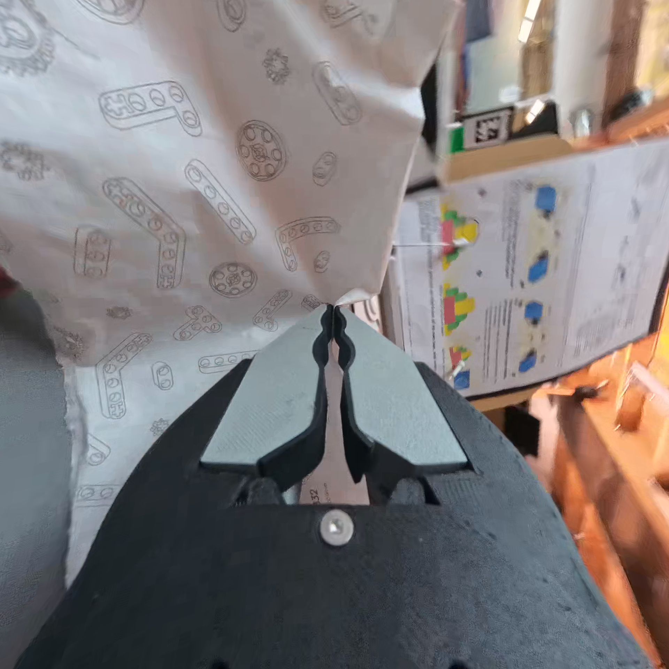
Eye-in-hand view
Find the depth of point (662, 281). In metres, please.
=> 0.432
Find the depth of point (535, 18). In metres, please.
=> 4.459
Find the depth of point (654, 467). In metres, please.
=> 3.920
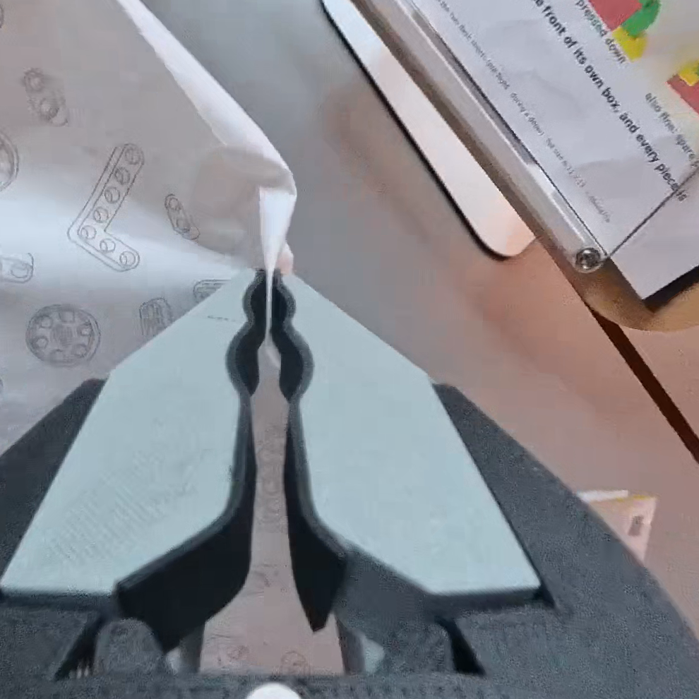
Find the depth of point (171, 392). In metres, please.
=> 0.090
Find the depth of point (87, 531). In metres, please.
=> 0.067
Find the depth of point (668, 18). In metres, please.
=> 0.276
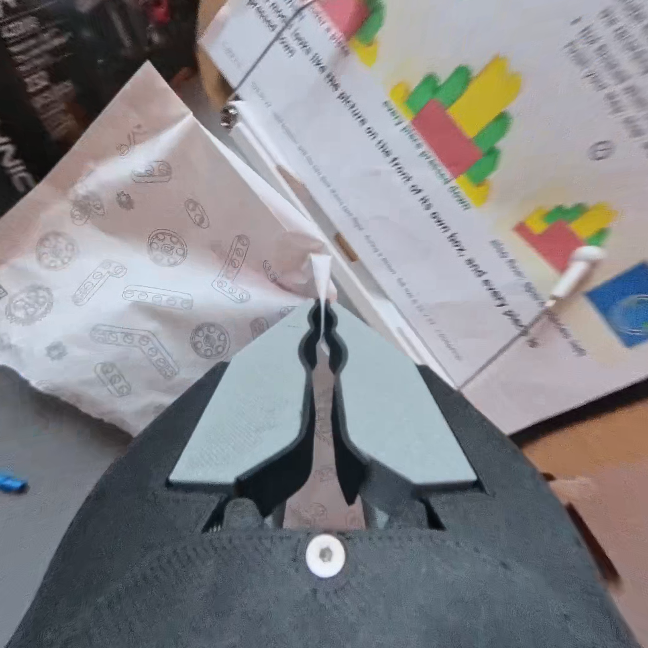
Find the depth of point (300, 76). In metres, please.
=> 0.175
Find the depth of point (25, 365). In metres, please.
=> 0.143
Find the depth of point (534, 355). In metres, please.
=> 0.157
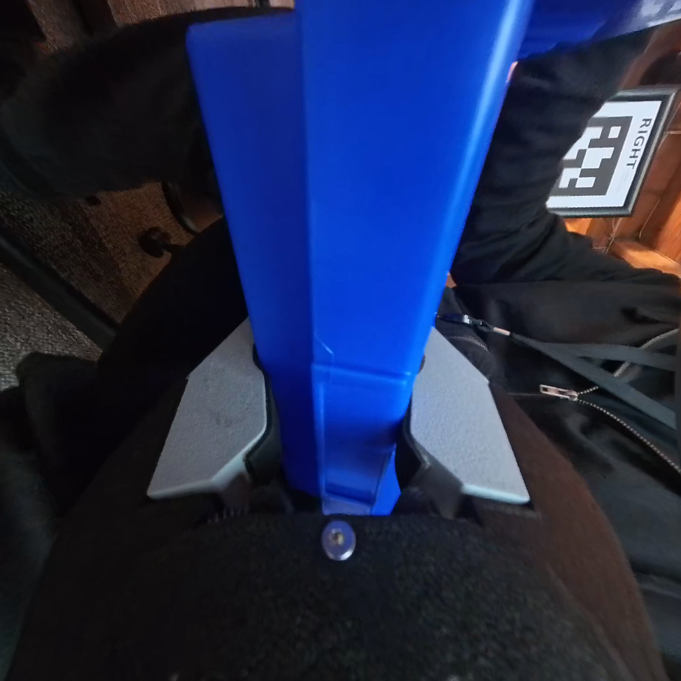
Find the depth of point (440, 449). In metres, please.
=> 0.069
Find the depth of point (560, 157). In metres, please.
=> 0.284
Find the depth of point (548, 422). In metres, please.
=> 0.264
